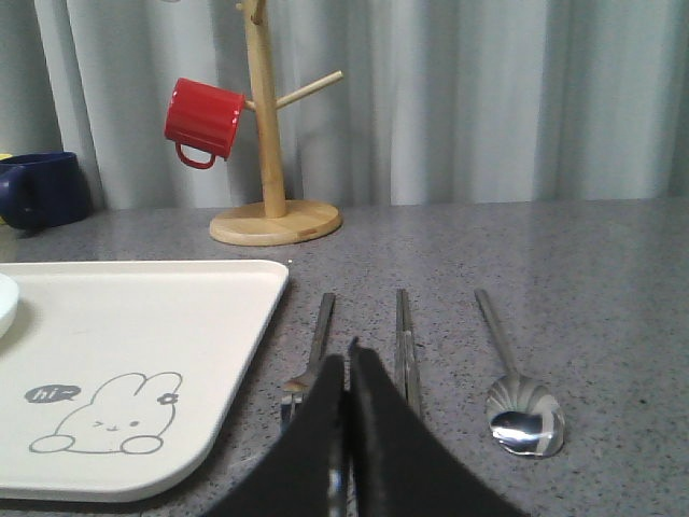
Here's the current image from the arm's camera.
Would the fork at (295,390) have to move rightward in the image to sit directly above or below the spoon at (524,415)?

Yes

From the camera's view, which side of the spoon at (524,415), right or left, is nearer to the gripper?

Left

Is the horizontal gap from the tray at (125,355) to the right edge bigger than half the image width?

Yes

